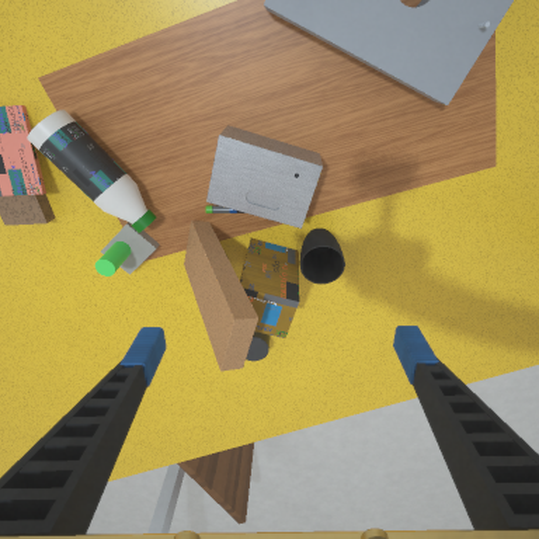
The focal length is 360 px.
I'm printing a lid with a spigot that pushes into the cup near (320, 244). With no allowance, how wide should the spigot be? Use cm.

5.0 cm

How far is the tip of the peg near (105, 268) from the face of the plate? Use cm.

5.0 cm

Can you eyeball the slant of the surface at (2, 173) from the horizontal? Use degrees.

14 degrees

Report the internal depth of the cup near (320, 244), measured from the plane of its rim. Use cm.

6.5 cm

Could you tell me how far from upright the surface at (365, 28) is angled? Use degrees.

90 degrees

